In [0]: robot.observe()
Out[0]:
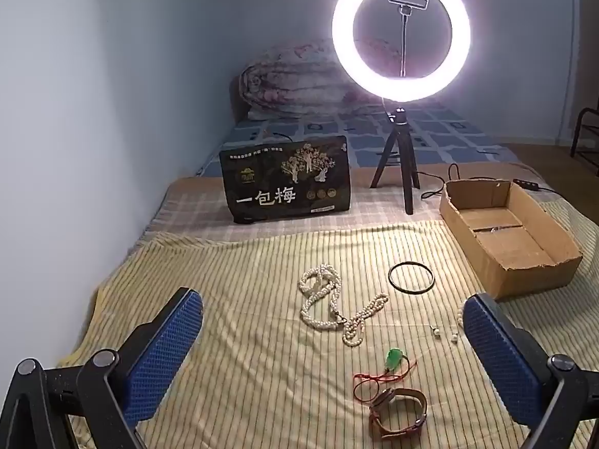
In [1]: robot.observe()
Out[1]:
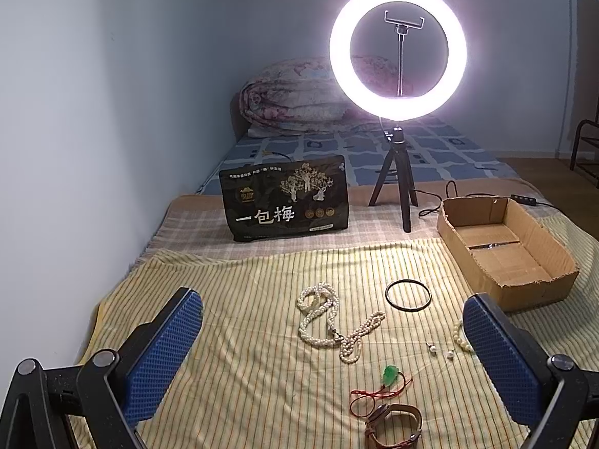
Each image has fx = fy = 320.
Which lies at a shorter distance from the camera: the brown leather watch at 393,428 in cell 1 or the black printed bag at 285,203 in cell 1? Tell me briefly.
The brown leather watch sits closer.
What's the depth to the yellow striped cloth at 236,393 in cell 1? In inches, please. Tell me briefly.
About 12.2 inches from the camera.
